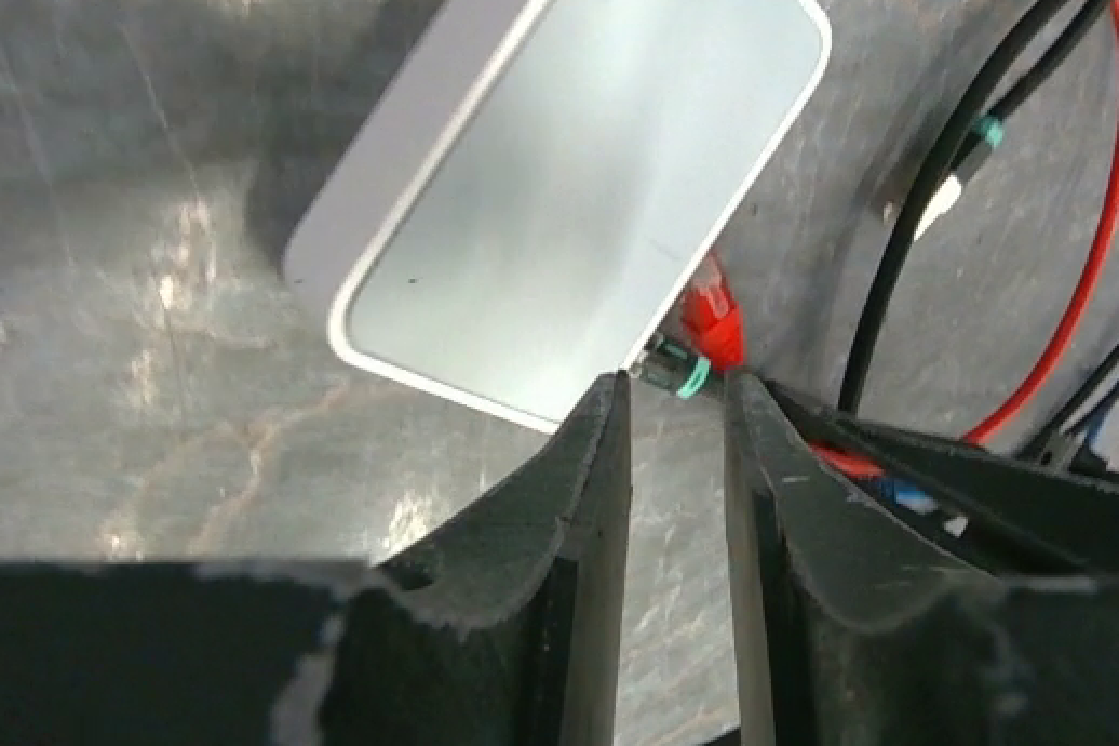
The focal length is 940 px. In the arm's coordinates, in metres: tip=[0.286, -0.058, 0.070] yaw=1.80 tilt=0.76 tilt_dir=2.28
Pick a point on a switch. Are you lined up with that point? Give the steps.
Switch: at (580, 137)
Going straight down, the gripper lands at: (542, 284)
Gap right in the image: about 0.010 m
Gap up in the image: about 0.026 m
Image right, in the arm's axes = (cos(yaw), sin(yaw)) = (cos(1.80), sin(1.80)) = (-0.227, 0.974)
Image up, in the arm's axes = (-sin(yaw), cos(yaw)) = (-0.974, -0.227)
Move = gap right * image right + gap up * image up = 0.010 * (-0.227, 0.974) + 0.026 * (-0.974, -0.227) = (-0.028, 0.004) m
Goal = tip + move = (0.286, -0.058) + (-0.028, 0.004) = (0.258, -0.054) m
Length of the move = sqrt((-0.028)^2 + 0.004^2) = 0.028 m
Lined up (within 0.02 m)? 0.028 >= 0.02, so no
